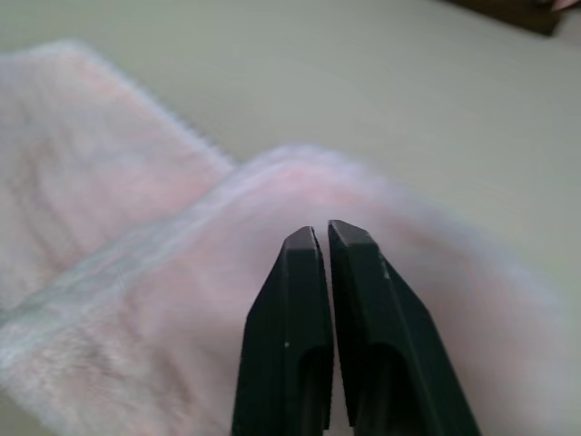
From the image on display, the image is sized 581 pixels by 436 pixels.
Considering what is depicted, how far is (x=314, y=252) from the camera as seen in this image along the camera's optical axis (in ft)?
0.249

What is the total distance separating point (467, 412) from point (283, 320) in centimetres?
3.2

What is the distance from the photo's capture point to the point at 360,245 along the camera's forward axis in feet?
0.247

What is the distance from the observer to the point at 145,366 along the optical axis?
0.314 feet

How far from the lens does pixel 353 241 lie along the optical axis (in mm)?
78

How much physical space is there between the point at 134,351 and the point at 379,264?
71 millimetres

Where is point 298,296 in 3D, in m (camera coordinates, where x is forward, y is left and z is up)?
(0.065, -0.002, -0.014)

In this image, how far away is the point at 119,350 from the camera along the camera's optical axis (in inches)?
3.83

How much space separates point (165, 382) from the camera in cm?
9.4

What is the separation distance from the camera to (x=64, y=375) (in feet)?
0.306

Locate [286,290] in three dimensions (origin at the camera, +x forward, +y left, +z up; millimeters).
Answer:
(67, 0, -14)

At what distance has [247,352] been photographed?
0.061 meters

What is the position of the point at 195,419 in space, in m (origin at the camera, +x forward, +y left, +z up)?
(0.090, 0.023, -0.051)

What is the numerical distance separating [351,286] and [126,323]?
0.228ft

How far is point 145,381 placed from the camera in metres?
0.094

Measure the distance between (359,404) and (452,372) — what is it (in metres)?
0.018
